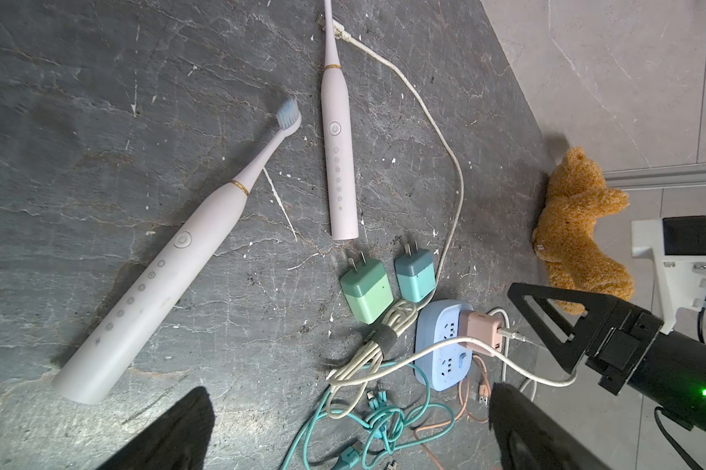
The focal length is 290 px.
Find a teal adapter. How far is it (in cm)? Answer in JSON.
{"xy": [415, 265], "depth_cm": 30.8}
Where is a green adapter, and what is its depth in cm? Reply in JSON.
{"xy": [367, 288], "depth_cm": 26.1}
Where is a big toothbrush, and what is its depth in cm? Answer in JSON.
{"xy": [99, 362], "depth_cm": 14.7}
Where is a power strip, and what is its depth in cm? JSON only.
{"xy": [446, 364], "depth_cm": 35.0}
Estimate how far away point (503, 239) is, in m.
0.51
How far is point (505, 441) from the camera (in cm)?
8.6
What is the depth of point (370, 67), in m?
0.29
